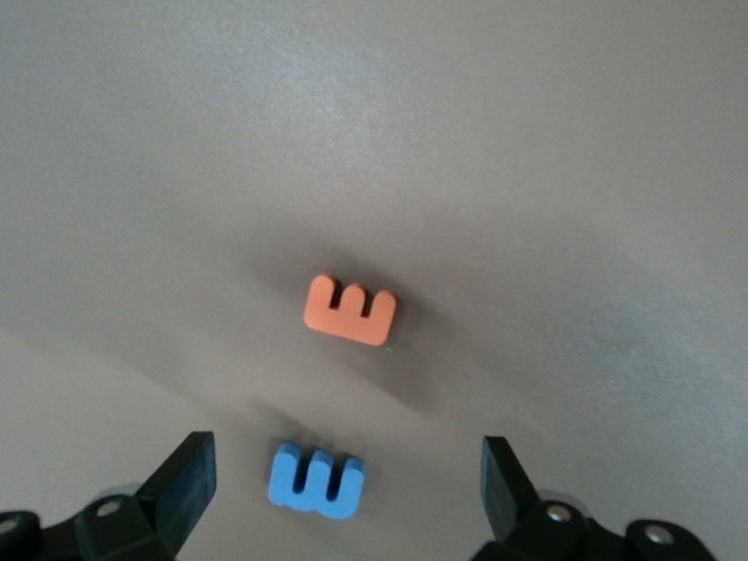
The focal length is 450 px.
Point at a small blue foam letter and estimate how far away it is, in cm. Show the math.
Position in the image: (307, 493)
Endpoints: (271, 471), (360, 491)
Size in pixels = sqrt((360 - 271)**2 + (491 - 471)**2) = 91 px
Real size ~ 3.6 cm
Distance = focal length * real size / size in pixels = 450 * 3.6 / 91 = 17.8 cm
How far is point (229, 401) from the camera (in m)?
0.184
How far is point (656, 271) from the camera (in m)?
0.163
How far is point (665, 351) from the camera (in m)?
0.168
